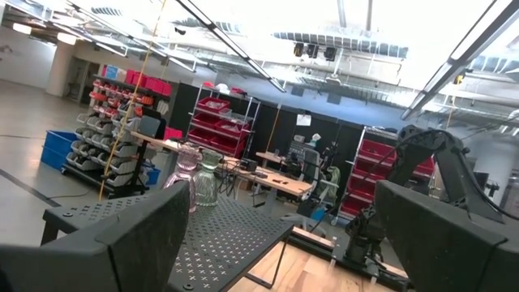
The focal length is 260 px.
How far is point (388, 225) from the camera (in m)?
0.097
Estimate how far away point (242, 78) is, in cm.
493.0
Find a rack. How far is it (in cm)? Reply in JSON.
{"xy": [220, 128], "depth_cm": 443.8}
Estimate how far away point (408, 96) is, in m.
4.230
